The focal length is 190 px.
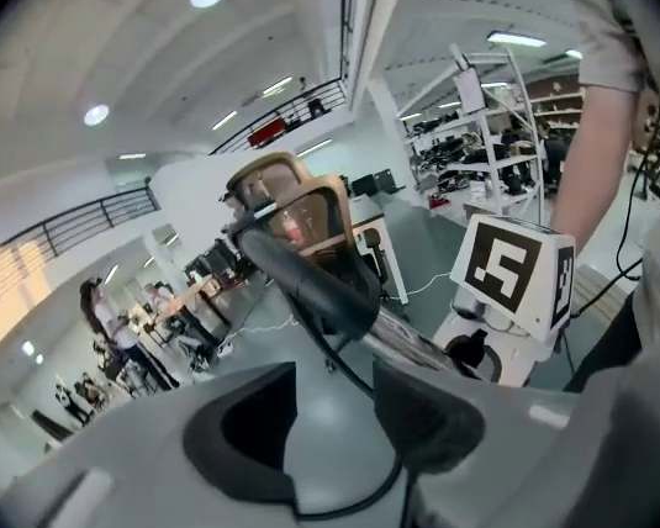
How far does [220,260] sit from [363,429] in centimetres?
430.2

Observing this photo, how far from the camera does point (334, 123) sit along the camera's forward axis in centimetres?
438.7

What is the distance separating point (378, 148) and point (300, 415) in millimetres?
6866

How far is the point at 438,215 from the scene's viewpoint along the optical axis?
8.169 ft

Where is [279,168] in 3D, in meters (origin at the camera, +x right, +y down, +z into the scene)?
(-0.188, -0.354, 0.638)

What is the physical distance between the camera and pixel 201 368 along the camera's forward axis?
6.116 feet

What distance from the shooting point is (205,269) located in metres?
4.211

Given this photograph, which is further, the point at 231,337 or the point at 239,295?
the point at 239,295

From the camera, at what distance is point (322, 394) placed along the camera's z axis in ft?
3.504

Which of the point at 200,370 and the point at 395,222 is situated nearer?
the point at 200,370

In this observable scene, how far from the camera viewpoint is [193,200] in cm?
386.5

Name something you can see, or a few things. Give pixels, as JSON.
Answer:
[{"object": "black handle", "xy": [307, 279]}]

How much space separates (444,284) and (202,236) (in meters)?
5.150

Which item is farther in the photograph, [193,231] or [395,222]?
[193,231]

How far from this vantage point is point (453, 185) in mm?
2013

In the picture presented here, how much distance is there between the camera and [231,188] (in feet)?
2.200

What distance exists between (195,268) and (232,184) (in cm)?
449.2

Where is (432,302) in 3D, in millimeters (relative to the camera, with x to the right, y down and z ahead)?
(776, 293, 1282)
